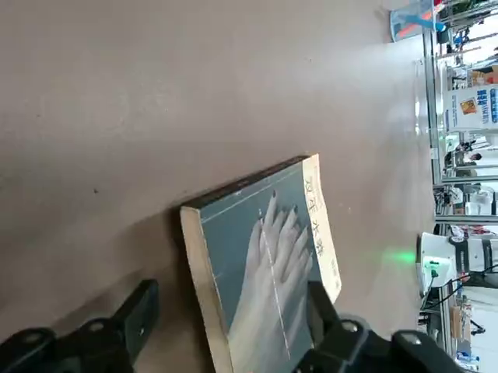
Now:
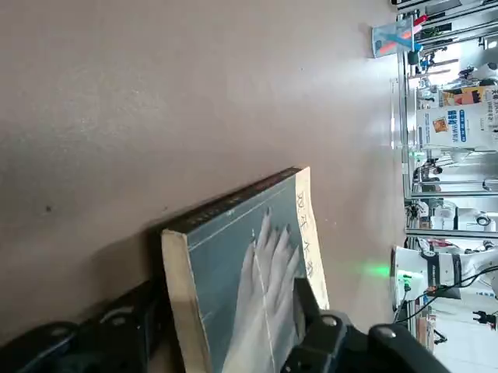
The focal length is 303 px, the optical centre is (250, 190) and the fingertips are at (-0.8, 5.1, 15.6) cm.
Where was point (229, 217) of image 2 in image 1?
[237, 197]
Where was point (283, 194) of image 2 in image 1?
[290, 179]
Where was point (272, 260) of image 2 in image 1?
[280, 237]
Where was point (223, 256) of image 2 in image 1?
[232, 230]
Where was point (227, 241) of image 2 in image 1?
[236, 217]
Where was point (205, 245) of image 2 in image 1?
[216, 219]
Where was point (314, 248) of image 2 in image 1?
[324, 229]
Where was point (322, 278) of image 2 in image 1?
[333, 257]
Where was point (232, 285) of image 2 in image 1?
[240, 255]
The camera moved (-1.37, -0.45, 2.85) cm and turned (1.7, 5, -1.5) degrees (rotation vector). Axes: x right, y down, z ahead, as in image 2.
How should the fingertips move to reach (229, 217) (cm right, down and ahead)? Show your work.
In image 1: (237, 197)
Lens distortion: small
Without the rotation = (237, 197) rotated by (-1.7, -5, 1.5) degrees = (210, 205)
Disparity in x = 210 - 229 = -19 px
Pixels from centre = 210 - 250 = -40 px
Depth = (focal length * move right - pixels from centre * move ahead) / disparity = (303 * (-1.37) - (-40) * 2.85) / (-19) = (-415.11 - (-114)) / (-19) = -301.11 / (-19) = 15.8 cm
Right of the camera = (x - centre x) * depth / focal length = (229 - 250) * 15.8 / 303 = -1.1 cm
Down from the camera = (y - centre y) * depth / focal length = (217 - 190) * 15.8 / 303 = 1.4 cm
Offset = (right, down, depth) - fingertips = (-1.1, 1.4, 15.8) - (-0.8, 5.1, 15.6) = (-0.3, -3.7, 0.2) cm
Is that point where the fingertips would close? no
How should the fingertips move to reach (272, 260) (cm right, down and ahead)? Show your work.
In image 1: (280, 237)
Lens distortion: small
Without the rotation = (280, 237) rotated by (-1.7, -5, 1.5) degrees = (252, 246)
Disparity in x = 252 - 272 = -20 px
Pixels from centre = 252 - 250 = 2 px
Depth = (focal length * move right - pixels from centre * move ahead) / disparity = (303 * (-1.37) - 2 * 2.85) / (-20) = (-415.11 - 5.7) / (-20) = -420.81 / (-20) = 21.0 cm
Right of the camera = (x - centre x) * depth / focal length = (272 - 250) * 21.0 / 303 = 1.5 cm
Down from the camera = (y - centre y) * depth / focal length = (260 - 190) * 21.0 / 303 = 4.9 cm
Offset = (right, down, depth) - fingertips = (1.5, 4.9, 21.0) - (-0.8, 5.1, 15.6) = (2.3, -0.2, 5.4) cm
Is that point where the fingertips would close? no
